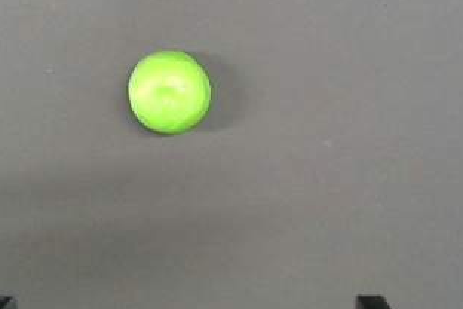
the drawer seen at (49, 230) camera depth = Drawer not found.
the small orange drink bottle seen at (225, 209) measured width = Not in view.
